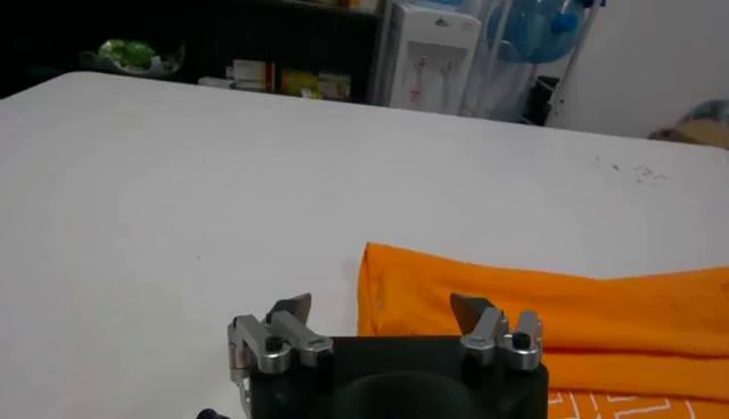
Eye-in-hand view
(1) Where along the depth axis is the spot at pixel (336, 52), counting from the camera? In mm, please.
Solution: around 1708 millimeters
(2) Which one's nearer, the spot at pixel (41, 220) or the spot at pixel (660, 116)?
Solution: the spot at pixel (41, 220)
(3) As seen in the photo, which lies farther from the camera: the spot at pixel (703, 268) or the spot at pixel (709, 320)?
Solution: the spot at pixel (703, 268)
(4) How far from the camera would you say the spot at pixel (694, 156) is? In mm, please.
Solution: around 670 millimeters
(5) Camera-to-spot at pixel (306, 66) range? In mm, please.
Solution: around 1726 millimeters
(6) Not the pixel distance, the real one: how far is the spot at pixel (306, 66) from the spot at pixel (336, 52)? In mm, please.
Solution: around 150 millimeters
